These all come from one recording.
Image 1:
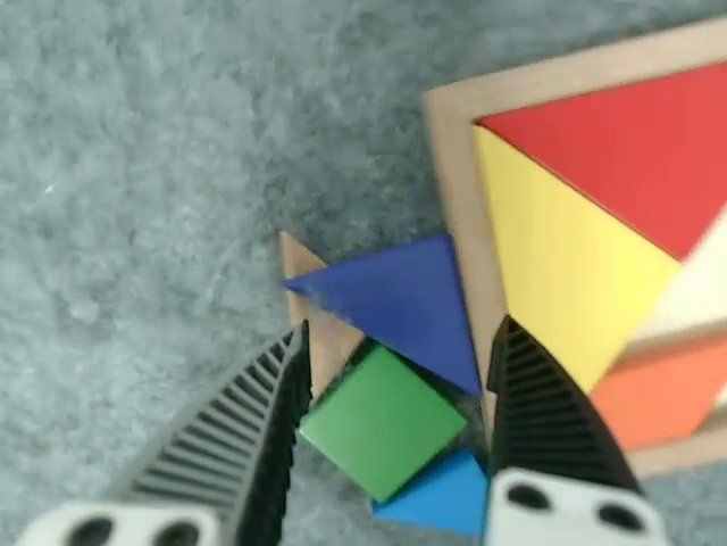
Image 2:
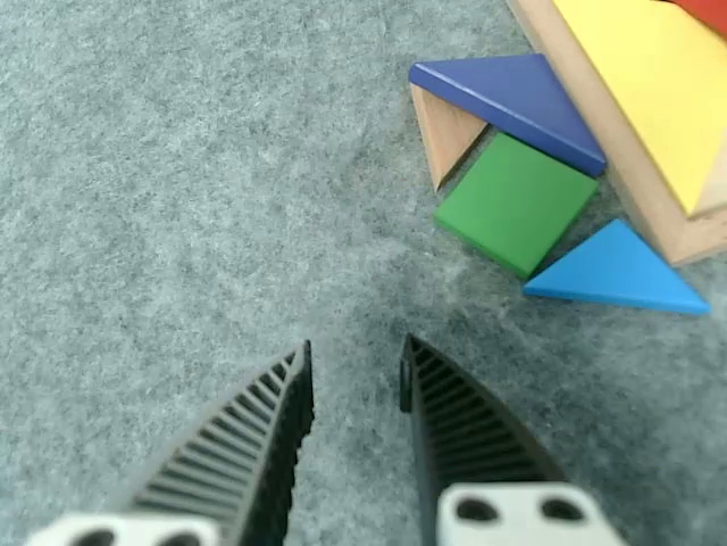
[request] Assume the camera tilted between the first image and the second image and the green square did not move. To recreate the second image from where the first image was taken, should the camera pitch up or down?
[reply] Down.
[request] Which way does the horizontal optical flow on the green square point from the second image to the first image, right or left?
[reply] Left.
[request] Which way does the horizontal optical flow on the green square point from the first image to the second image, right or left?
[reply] Right.
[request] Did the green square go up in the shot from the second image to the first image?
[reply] No.
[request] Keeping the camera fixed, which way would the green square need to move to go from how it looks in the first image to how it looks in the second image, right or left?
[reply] Right.
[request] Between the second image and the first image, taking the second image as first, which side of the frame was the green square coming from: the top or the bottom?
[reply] The top.
